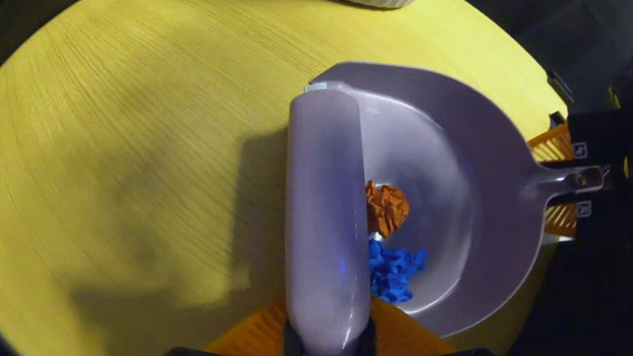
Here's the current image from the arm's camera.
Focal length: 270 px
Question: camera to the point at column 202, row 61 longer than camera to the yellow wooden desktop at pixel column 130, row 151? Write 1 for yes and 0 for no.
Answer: 1

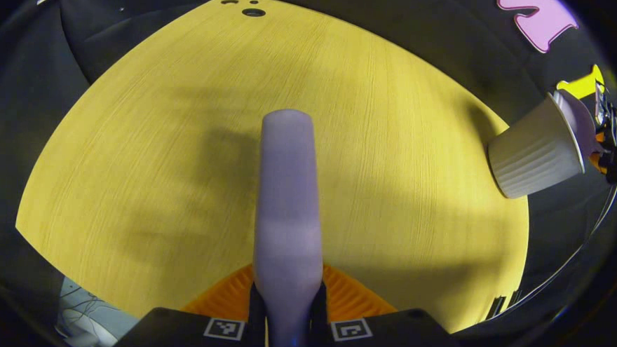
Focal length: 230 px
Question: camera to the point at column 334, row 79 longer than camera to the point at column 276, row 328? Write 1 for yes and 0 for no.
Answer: 1

